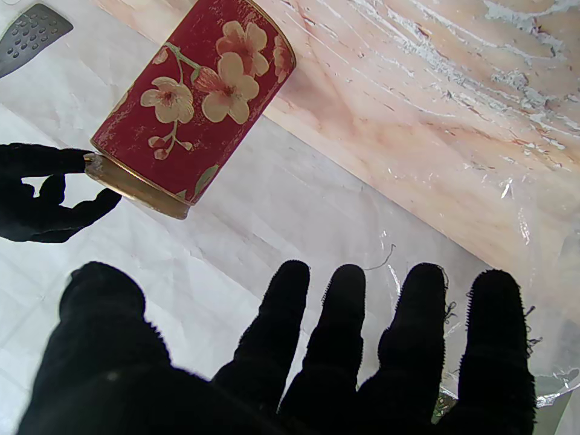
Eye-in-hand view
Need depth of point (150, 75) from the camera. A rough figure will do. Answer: 11 in.
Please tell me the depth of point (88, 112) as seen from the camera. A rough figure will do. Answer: It's 22 in away.
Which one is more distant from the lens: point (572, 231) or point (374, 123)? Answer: Farther: point (374, 123)
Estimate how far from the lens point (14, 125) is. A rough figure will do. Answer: Its depth is about 21 in.
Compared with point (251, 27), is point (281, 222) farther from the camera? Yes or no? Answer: Yes
